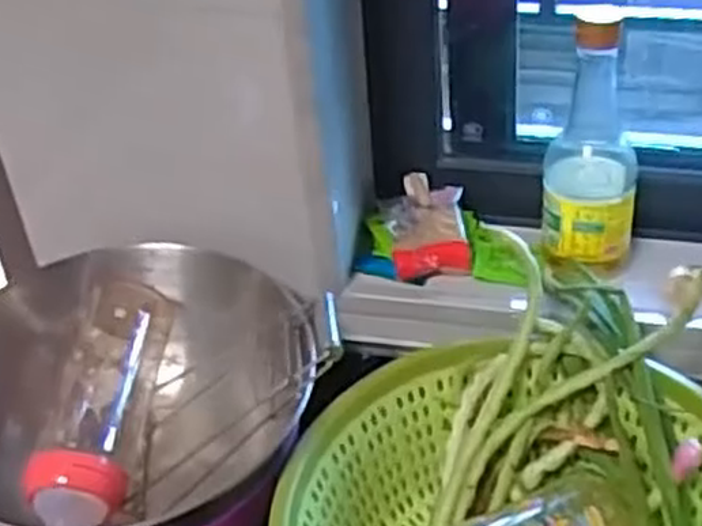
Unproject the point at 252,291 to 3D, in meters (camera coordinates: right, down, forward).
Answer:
(-0.066, 0.019, 0.655)

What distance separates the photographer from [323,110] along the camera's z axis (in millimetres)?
649

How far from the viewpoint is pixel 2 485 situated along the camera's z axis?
2.162 feet

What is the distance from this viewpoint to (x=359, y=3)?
2.248 feet

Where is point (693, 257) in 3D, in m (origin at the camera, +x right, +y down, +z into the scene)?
(0.267, -0.004, 0.726)

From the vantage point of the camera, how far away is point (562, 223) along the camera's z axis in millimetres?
685

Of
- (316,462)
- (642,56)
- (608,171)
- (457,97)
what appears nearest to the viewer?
(316,462)

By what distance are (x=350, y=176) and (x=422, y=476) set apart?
229 millimetres

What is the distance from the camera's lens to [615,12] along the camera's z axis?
24.42 inches

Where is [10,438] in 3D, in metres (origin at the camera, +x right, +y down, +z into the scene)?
(-0.235, 0.121, 0.685)

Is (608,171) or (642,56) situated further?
(642,56)

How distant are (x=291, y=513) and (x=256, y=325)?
13.3 centimetres

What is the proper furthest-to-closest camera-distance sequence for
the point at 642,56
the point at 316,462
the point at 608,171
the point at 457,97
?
the point at 642,56 → the point at 457,97 → the point at 608,171 → the point at 316,462

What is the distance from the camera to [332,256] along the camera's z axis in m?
0.71

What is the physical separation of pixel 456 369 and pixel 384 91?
0.23 metres

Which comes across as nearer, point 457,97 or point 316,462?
point 316,462

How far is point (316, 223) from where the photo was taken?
27.32 inches

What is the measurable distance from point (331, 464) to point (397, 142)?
27.5 centimetres

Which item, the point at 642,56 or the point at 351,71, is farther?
the point at 642,56

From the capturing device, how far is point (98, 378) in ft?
2.23

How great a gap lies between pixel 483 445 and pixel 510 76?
11.47 inches

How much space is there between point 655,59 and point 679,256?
7.355 feet

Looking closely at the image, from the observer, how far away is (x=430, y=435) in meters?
0.68
